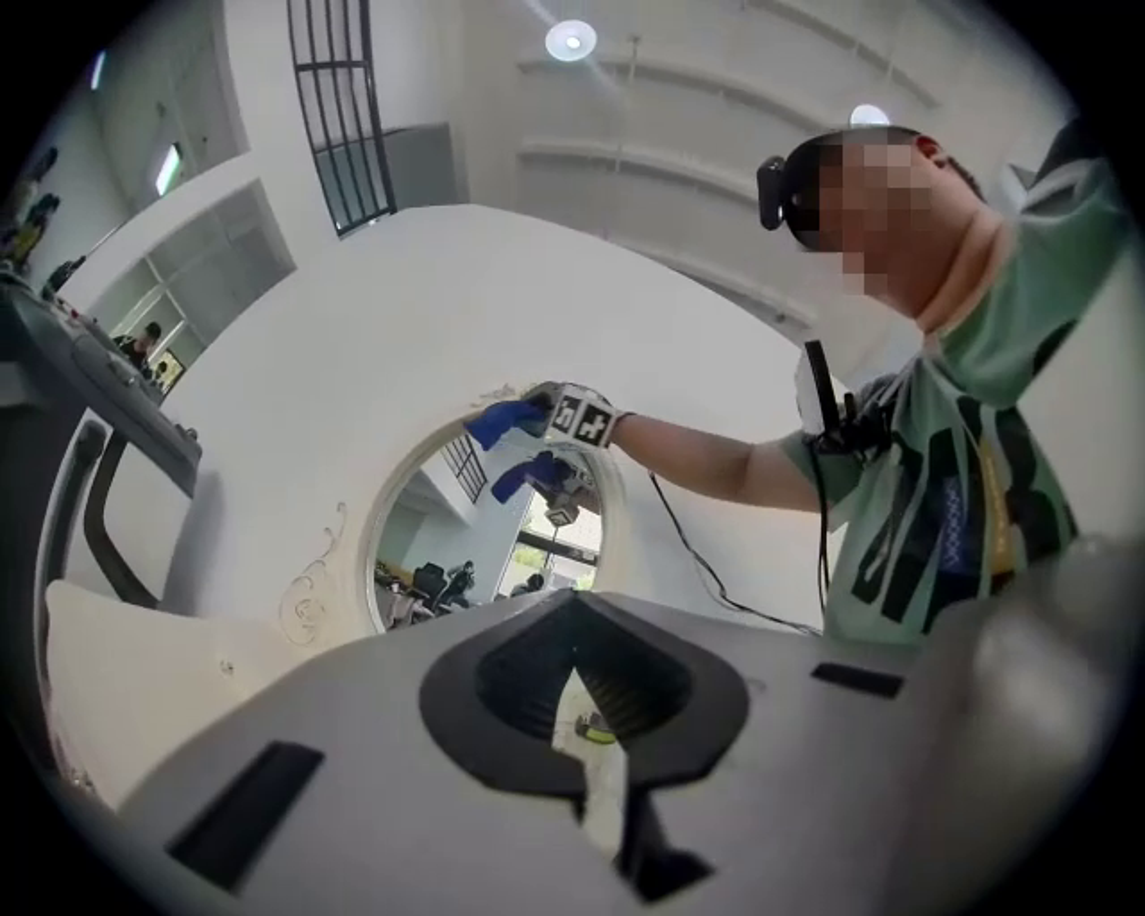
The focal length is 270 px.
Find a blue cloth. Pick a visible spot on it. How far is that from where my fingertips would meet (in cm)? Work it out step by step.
Where the fingertips would meet: pixel (588, 579), depth ~ 11.0 cm
Blue cloth: pixel (507, 415), depth ~ 44.9 cm
Ahead = object depth - fingertip depth = 44.9 - 11.0 = 33.9 cm
Right of the fingertips ~ -11.5 cm
Down from the fingertips ~ -12.2 cm
Total distance = sqrt(ahead**2 + right**2 + down**2) = sqrt(33.9**2 + (-11.5)**2 + (-12.2)**2) = 37.8 cm
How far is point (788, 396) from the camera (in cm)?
81.3
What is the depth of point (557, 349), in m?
0.787
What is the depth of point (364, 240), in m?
1.416
